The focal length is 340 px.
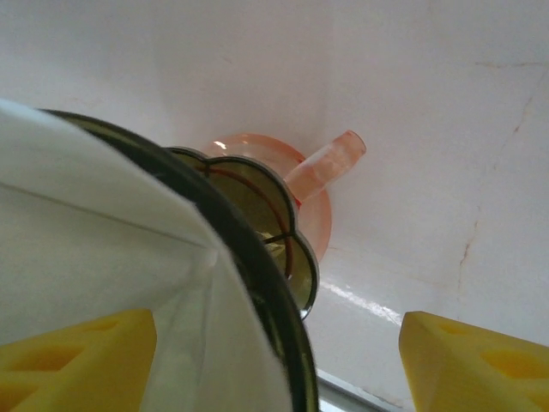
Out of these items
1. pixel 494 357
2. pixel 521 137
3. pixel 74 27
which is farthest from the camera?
pixel 74 27

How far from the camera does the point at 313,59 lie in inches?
7.89

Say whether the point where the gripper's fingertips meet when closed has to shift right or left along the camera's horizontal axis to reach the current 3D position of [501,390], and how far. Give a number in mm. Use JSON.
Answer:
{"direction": "right", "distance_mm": 36}

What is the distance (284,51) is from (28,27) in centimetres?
17.9

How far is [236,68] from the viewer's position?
0.687ft

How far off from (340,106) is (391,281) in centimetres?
11.5

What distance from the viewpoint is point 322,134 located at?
0.680 ft

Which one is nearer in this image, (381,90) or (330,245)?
(381,90)

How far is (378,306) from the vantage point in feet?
0.728

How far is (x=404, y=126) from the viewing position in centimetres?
19.8

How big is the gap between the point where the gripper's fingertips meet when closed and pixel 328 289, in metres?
0.138

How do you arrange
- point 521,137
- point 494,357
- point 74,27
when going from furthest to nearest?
point 74,27 → point 521,137 → point 494,357

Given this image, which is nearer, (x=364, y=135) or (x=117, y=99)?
(x=364, y=135)

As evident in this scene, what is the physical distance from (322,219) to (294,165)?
1.52 inches

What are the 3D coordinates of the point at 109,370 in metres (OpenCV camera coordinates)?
(-0.035, 0.035, 0.071)

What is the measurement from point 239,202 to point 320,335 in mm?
145

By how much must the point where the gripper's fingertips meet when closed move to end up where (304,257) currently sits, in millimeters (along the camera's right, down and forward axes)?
(11, -14, 35)

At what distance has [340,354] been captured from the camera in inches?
9.19

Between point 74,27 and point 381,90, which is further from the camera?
point 74,27

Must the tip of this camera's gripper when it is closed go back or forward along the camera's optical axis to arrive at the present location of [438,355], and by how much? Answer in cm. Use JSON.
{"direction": "back", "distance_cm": 2.1}

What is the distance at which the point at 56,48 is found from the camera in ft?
0.749

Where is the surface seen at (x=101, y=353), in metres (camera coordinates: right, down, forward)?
(-0.035, 0.030, 0.068)

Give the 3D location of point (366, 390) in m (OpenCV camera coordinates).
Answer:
(0.066, 0.130, 0.235)

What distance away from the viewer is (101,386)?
6.8 cm

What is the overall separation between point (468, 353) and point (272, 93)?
177mm

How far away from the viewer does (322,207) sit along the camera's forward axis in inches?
8.37

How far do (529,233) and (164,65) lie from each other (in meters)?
0.247
